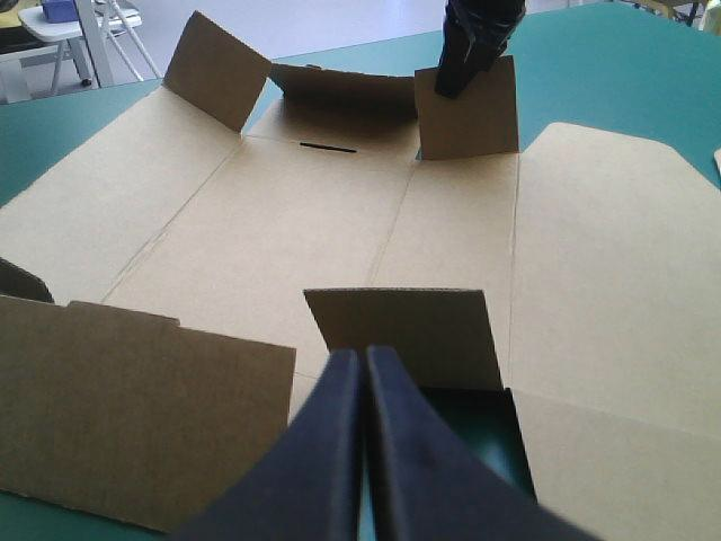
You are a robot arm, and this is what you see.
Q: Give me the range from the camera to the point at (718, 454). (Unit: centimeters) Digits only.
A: 30.0
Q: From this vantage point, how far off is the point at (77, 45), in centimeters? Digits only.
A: 267.0
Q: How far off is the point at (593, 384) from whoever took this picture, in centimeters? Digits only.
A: 33.7
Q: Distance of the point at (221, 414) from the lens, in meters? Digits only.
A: 0.259
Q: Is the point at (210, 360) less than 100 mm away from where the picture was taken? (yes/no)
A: No.
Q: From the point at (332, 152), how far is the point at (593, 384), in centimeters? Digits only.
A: 33.4
